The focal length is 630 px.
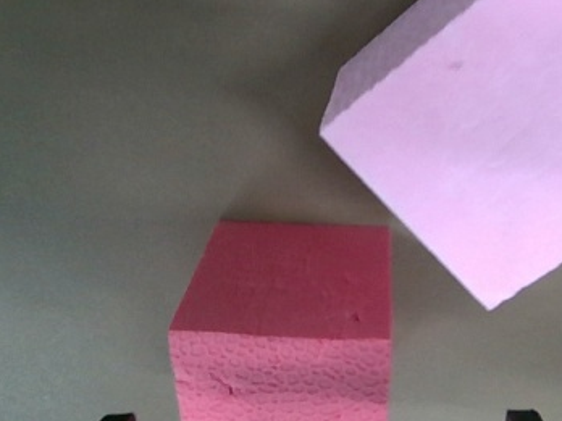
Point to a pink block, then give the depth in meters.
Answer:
(514, 139), 0.129 meters

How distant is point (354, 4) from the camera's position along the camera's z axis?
177 millimetres

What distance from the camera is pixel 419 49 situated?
0.12 meters

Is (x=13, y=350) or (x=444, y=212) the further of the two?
(x=13, y=350)

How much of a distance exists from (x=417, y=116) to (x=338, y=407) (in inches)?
3.38

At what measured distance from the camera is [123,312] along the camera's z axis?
0.24 metres

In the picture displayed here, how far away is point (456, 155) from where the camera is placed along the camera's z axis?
13.3 cm

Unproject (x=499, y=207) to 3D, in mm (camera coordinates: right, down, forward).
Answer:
(49, -1, 136)

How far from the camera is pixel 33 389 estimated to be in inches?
10.49

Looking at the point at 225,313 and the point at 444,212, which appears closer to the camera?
the point at 444,212

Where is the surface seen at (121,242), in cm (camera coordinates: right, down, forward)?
(-5.5, 1.1, 22.7)

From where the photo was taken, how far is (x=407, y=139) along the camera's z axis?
133 millimetres

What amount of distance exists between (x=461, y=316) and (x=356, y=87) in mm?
113

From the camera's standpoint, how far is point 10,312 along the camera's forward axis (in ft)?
0.82

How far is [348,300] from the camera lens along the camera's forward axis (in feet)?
0.58

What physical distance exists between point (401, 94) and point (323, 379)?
82 mm

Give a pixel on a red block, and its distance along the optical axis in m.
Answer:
(283, 357), 0.166 m

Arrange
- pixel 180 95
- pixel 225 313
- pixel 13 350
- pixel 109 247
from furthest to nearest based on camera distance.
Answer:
pixel 13 350 → pixel 109 247 → pixel 180 95 → pixel 225 313

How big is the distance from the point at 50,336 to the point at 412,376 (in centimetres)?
13.9
